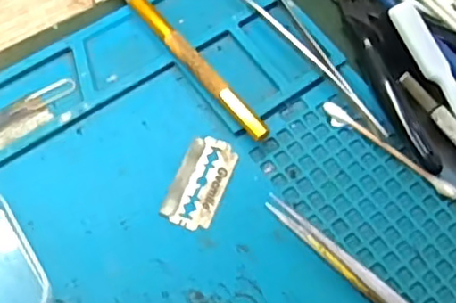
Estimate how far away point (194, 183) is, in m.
0.278
